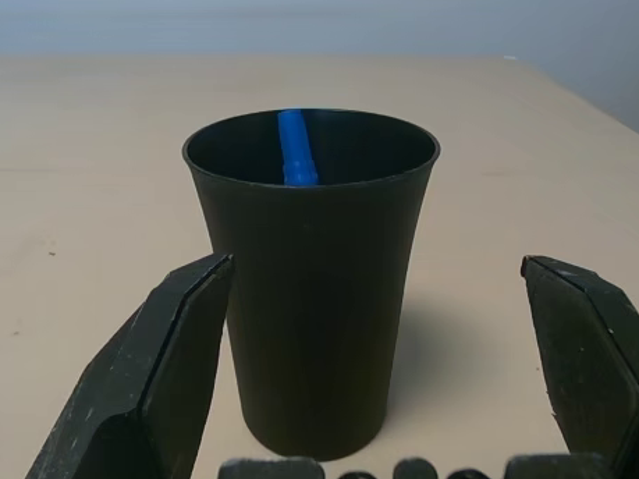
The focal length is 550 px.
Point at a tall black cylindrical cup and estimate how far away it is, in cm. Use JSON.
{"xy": [320, 251], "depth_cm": 16.0}
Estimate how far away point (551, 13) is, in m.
1.312
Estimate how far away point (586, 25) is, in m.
1.328
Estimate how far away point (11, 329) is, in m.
0.277
